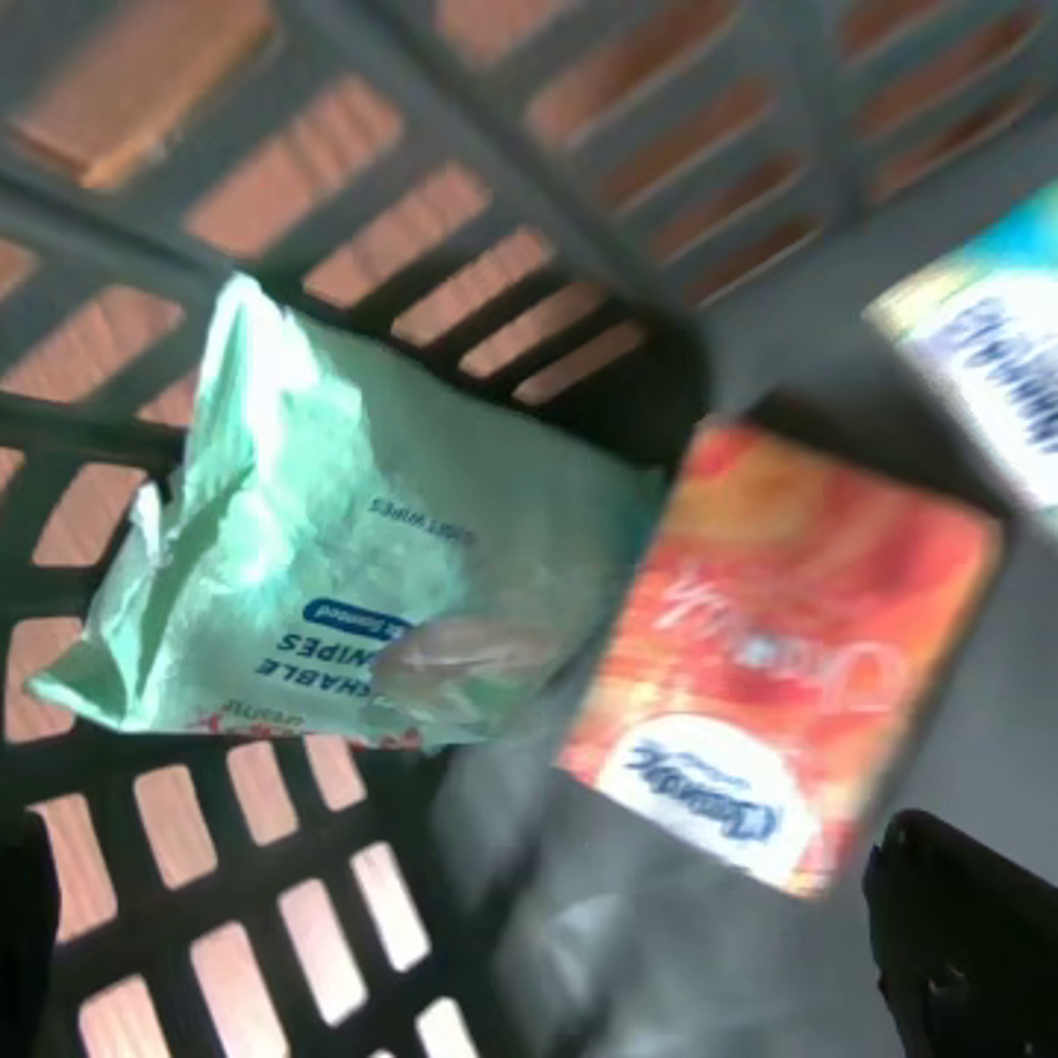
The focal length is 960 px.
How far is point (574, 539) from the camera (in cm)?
16.5
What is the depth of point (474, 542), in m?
0.142
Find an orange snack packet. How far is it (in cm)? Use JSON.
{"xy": [815, 568], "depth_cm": 16.1}
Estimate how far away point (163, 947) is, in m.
0.157
